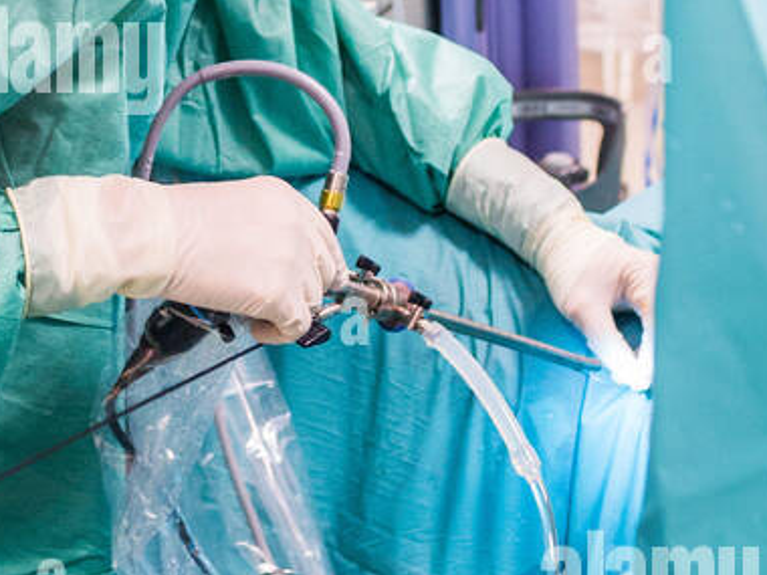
Prompt: What's the camera depth reading for the white latex glove seen at (180,247)?
Response: 1.95 m.

